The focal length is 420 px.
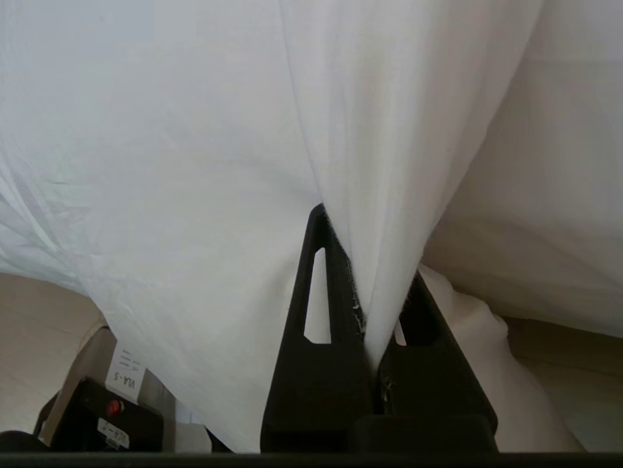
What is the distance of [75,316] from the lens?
140.1cm

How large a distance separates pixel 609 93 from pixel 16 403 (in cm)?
188.3

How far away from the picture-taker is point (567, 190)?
14.9 cm

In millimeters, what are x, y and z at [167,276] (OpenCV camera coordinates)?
(-72, 21, 211)

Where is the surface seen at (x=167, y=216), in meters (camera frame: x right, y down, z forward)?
(-0.070, -0.009, 0.204)

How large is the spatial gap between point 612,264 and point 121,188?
227mm

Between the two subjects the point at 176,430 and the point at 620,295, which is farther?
the point at 176,430

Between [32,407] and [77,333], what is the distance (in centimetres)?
32.1

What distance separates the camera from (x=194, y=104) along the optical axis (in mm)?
180

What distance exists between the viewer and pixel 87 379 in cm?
80.3

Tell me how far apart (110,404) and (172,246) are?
67.9 centimetres

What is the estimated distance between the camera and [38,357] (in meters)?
1.47

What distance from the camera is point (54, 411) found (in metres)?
0.86

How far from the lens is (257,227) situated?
17.0cm

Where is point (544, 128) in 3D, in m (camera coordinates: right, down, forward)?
(0.081, -0.037, 0.144)

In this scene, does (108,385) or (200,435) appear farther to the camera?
(108,385)

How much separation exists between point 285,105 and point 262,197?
0.04 m

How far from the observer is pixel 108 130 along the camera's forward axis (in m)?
0.22

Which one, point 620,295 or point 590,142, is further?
point 620,295

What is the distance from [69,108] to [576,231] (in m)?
0.27

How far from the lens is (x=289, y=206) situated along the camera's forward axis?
0.524ft

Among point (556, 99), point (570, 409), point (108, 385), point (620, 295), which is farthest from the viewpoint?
point (108, 385)

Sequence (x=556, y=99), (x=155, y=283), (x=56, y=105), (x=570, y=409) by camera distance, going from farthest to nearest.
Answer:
(x=570, y=409) → (x=56, y=105) → (x=155, y=283) → (x=556, y=99)
